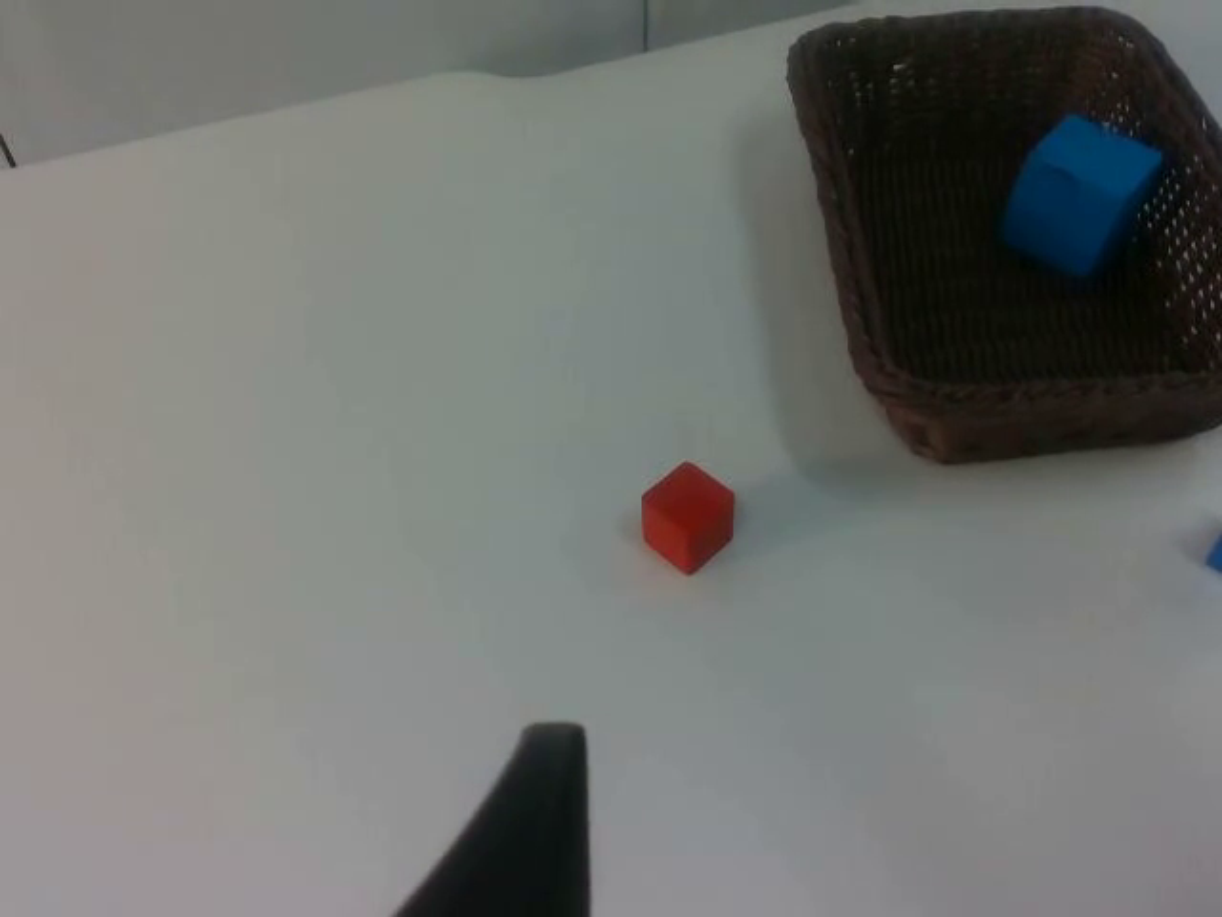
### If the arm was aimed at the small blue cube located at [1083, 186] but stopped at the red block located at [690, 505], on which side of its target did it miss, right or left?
left

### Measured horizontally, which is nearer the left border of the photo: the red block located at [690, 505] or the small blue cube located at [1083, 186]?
the red block

